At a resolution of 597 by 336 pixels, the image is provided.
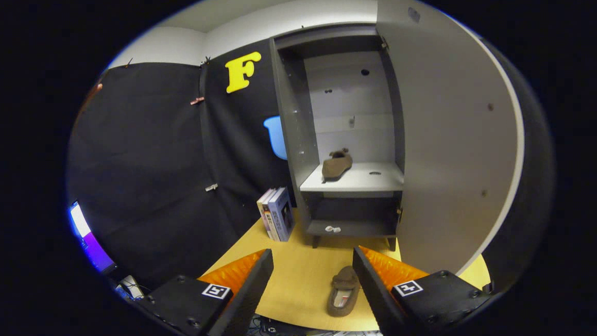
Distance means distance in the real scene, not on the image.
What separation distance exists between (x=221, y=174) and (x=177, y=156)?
0.35 meters

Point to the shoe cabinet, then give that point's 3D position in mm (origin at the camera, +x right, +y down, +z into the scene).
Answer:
[294,121], at (-14, -176, 542)

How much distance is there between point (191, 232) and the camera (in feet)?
2.80

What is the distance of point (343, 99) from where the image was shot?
65.7cm

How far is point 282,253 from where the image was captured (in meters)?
0.64

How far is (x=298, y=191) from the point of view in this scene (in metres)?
0.55

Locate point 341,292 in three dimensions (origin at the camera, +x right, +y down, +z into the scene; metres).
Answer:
(0.120, 0.427, 0.359)

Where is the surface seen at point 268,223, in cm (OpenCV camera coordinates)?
(-13.9, 27.8, 70.4)

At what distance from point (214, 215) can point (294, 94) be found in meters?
1.02

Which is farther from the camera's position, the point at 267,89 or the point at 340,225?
the point at 267,89

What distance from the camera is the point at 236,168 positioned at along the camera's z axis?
1075 mm

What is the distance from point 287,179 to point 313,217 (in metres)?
0.44

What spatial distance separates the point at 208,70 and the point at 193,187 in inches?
37.97

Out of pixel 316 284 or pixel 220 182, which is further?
pixel 220 182

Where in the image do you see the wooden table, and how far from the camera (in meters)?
[299, 276], 0.492 meters

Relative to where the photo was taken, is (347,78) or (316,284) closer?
(316,284)

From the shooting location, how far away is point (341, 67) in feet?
1.99

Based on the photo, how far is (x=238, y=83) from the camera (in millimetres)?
910

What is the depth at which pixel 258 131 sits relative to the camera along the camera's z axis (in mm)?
979
